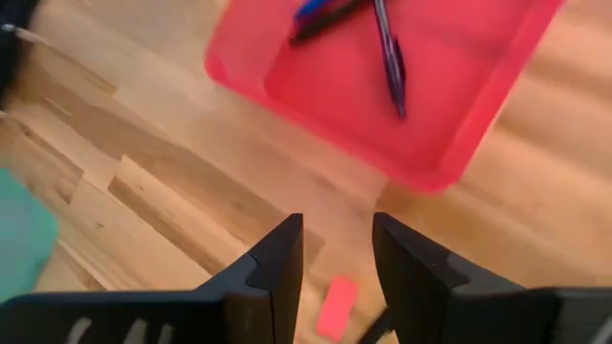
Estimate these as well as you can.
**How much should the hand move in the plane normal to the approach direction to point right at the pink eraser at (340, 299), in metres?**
0.012 to the right / 0.124 down

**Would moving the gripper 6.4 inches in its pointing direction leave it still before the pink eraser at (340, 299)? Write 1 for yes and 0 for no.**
0

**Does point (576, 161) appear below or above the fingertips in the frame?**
above

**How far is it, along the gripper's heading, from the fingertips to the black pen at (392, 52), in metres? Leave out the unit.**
0.155

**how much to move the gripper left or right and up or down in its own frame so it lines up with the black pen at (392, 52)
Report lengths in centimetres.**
5.0 to the right / 5.9 up

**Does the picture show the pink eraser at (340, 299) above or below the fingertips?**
below

